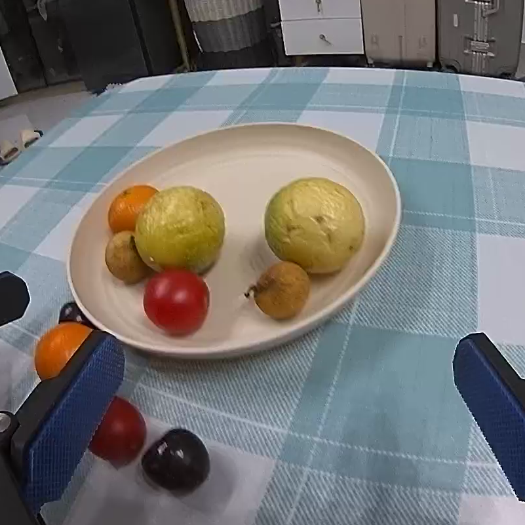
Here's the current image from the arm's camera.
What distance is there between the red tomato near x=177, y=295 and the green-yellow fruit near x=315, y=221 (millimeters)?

Roughly 75 millimeters

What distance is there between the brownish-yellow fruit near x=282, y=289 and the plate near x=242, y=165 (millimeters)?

Roughly 149 millimeters

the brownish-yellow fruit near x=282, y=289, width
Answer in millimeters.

Roughly 25 millimeters

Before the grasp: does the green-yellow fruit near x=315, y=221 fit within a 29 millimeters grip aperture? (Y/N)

N

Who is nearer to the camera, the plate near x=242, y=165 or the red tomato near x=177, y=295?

The red tomato

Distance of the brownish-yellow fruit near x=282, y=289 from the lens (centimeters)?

Roughly 19 centimeters

